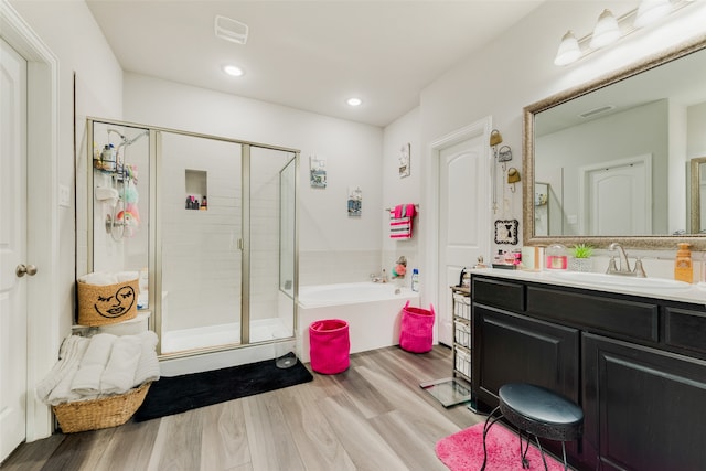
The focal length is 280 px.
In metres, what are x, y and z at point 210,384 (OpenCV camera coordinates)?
(-1.06, 1.10, 2.10)

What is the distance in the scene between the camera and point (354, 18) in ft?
6.69

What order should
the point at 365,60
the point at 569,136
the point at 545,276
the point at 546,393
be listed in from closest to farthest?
1. the point at 546,393
2. the point at 545,276
3. the point at 569,136
4. the point at 365,60

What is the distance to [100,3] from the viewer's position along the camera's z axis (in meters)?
1.93

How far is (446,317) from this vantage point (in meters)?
2.79

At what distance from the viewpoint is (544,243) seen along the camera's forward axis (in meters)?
1.88

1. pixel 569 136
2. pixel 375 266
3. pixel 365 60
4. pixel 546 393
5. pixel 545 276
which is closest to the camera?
pixel 546 393

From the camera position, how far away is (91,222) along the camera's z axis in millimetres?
1956

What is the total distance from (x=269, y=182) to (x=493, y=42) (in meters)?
2.29

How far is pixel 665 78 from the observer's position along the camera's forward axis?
4.63 ft

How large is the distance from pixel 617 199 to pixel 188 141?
3.30 metres

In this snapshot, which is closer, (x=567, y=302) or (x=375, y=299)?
(x=567, y=302)

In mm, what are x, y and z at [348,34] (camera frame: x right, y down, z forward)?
(-39, -1558, 2207)

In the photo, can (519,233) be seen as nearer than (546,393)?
No

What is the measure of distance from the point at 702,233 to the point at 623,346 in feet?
2.33

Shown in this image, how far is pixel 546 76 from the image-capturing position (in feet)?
6.19

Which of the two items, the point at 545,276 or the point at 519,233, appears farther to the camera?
the point at 519,233

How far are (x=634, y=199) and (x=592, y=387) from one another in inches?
39.5

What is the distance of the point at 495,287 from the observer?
1647mm

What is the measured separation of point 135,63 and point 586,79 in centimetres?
355

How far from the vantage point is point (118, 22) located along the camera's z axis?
210cm

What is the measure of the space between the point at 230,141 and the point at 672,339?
2.87 meters

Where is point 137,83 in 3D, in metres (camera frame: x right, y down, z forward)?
(-2.09, -1.48, 2.76)
